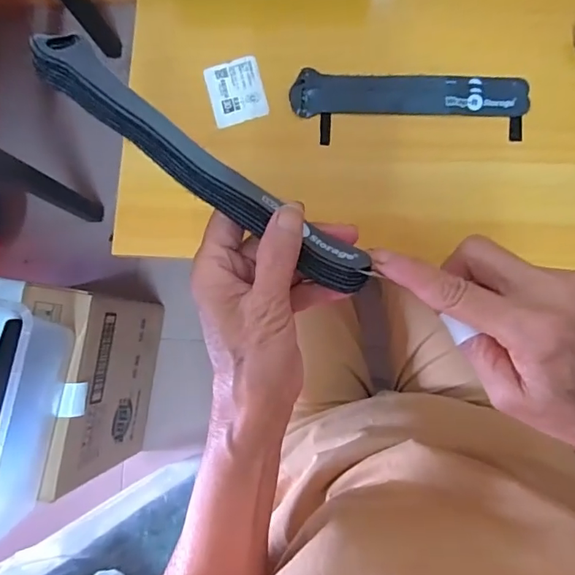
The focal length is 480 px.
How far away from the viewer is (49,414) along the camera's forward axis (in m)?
0.635

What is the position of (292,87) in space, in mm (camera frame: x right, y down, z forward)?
(4, -177, 428)

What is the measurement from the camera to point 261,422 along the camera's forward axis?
24.5 centimetres

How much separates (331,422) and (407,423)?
0.073 m

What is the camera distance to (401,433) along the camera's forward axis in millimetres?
380

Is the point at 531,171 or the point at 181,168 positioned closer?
the point at 181,168

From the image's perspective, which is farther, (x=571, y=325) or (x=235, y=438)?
(x=235, y=438)

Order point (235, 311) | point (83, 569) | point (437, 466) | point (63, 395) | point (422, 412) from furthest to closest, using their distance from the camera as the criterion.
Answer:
point (83, 569) → point (63, 395) → point (422, 412) → point (437, 466) → point (235, 311)

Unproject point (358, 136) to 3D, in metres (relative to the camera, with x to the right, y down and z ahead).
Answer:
(0.062, -0.131, 0.421)

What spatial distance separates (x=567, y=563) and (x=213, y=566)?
0.185 m

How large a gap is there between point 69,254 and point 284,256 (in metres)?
0.937

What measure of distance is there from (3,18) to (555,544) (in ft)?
3.944

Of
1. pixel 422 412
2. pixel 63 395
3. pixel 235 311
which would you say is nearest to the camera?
pixel 235 311

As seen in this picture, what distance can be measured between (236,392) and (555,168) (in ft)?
1.130

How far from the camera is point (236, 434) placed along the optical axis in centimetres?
24.2

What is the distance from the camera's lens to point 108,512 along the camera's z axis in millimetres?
882

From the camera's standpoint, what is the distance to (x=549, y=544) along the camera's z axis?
23.5 cm

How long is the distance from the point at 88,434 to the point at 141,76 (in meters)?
0.509

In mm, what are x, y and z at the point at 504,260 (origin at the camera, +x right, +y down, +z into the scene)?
(103, -13, 229)

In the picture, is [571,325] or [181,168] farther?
[181,168]

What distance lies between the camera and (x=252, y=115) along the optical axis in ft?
1.426

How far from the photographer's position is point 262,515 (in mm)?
286

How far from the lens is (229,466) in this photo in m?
0.250
